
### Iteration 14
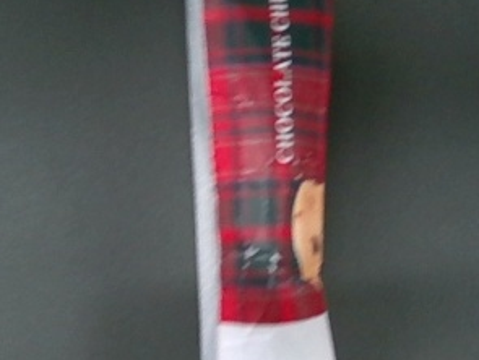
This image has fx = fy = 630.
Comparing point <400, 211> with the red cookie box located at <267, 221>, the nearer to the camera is the red cookie box located at <267, 221>.
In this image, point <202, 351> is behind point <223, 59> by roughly 2.7 inches.

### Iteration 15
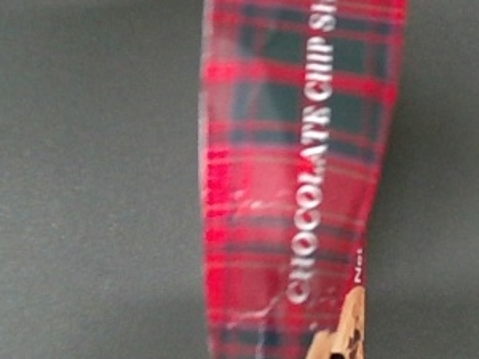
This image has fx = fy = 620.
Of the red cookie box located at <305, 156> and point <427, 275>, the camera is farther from point <427, 275>.

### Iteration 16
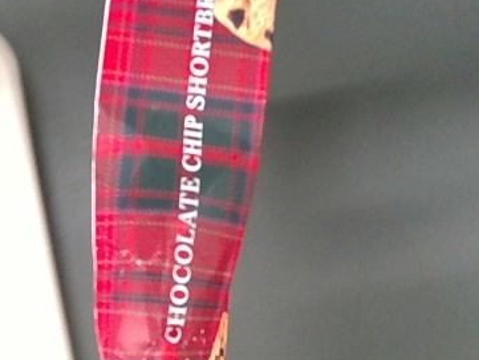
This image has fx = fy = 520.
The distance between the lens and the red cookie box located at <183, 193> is 4.3 inches.
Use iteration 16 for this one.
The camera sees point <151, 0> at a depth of 4.5 inches.
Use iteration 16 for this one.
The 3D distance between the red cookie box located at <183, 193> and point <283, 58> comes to 9.4 inches.
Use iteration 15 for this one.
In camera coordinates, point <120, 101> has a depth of 8.0 inches.
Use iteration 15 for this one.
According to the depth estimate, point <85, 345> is 7.5 inches from the camera.
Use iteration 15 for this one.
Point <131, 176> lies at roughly 7.8 inches from the camera.
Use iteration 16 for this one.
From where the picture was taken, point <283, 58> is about 13.1 inches away.
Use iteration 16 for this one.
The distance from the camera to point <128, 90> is 4.3 inches.
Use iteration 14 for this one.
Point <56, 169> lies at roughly 10.0 inches from the camera.
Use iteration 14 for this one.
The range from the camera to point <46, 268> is 9.8 inches.
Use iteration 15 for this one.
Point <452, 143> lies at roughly 8.4 inches from the camera.
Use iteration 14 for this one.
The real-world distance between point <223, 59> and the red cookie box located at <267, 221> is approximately 1.9 inches.
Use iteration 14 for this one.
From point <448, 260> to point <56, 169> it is 6.8 inches.
